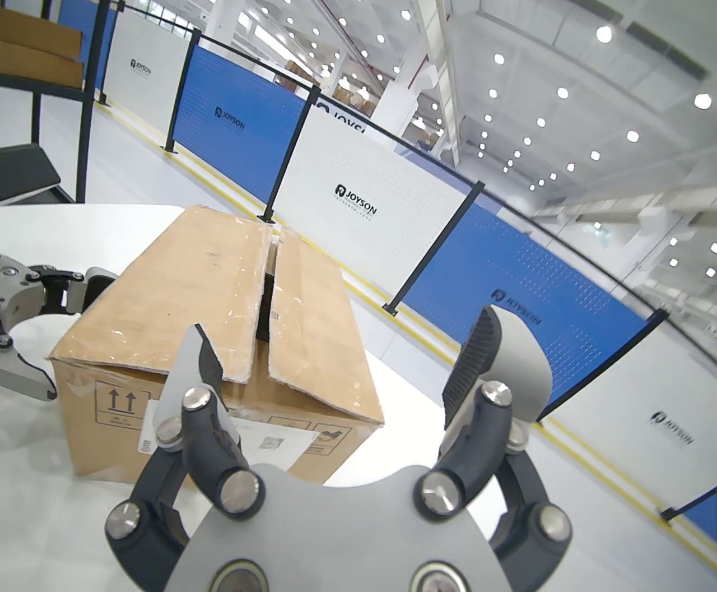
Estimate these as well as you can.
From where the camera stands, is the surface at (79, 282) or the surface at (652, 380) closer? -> surface at (79, 282)
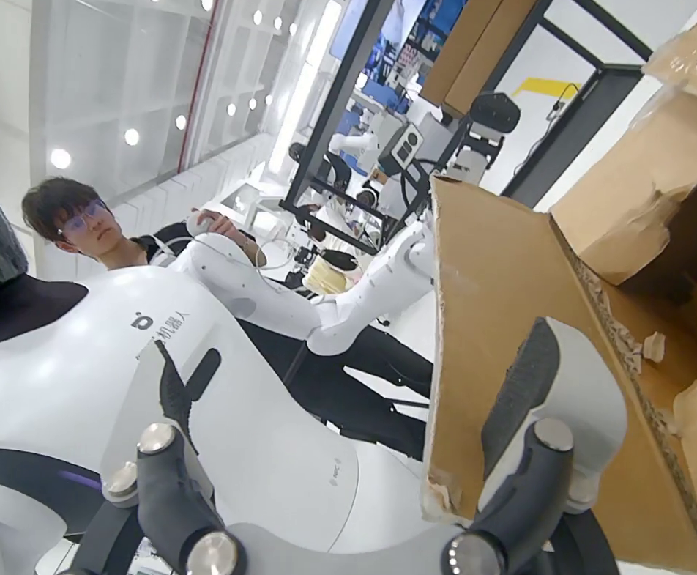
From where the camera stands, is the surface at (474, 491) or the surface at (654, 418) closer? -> surface at (474, 491)
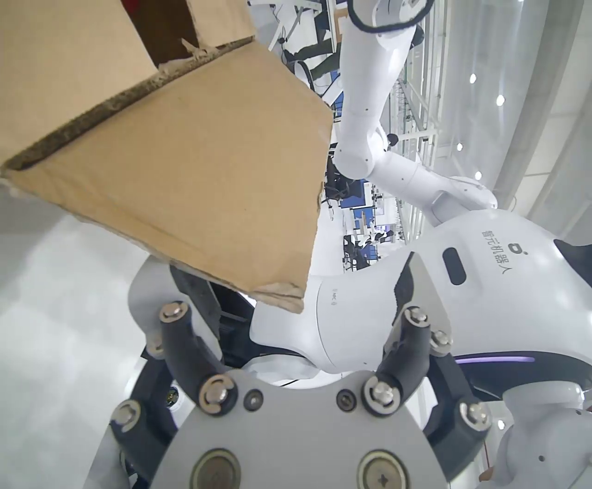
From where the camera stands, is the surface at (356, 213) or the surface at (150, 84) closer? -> surface at (150, 84)
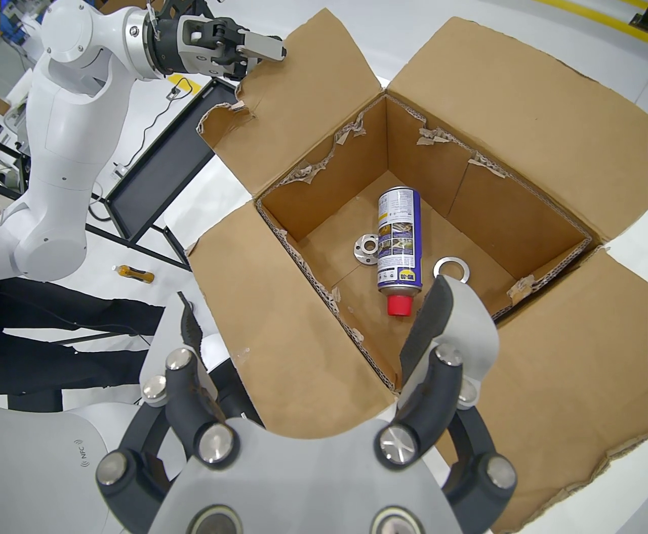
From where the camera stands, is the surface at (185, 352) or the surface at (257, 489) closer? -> surface at (257, 489)
